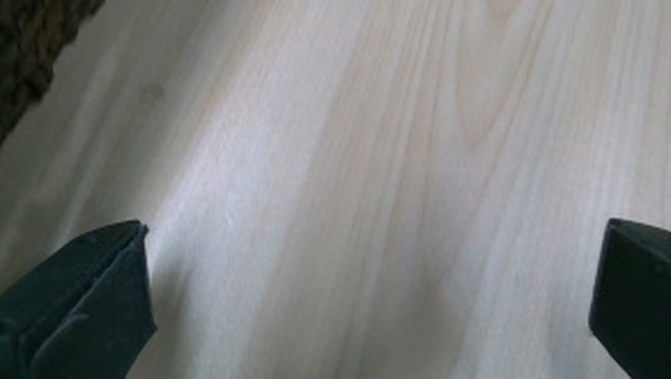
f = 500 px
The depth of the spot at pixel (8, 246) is 10.4 cm.
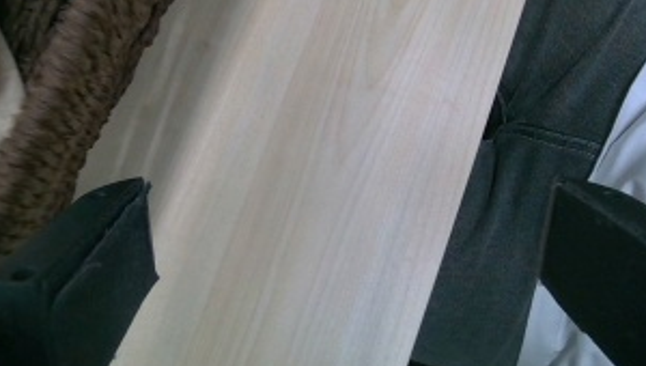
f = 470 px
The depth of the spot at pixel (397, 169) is 23.7 cm.
